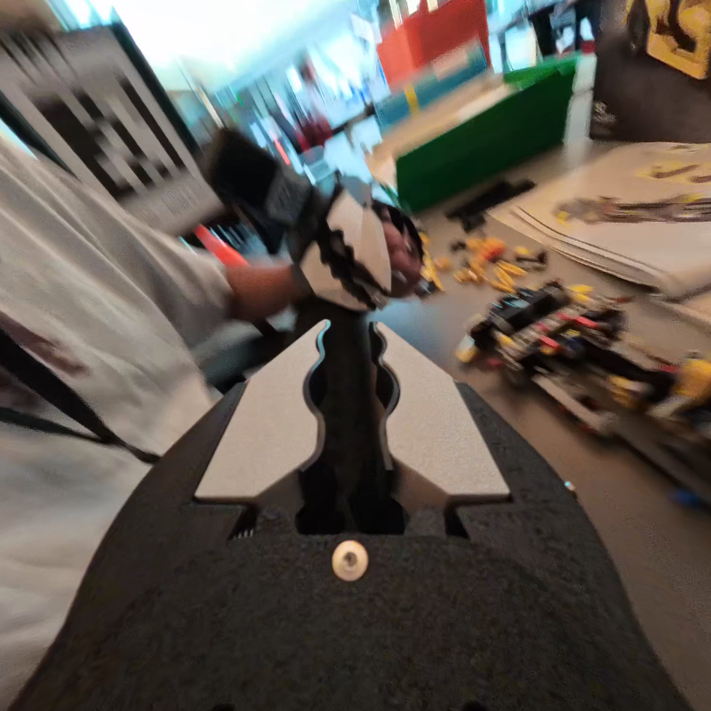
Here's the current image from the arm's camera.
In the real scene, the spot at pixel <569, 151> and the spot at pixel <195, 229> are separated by 25.8 inches, point to point.
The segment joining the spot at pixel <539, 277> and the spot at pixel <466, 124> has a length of 11.8 inches.
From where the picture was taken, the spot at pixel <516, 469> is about 2.7 inches away.
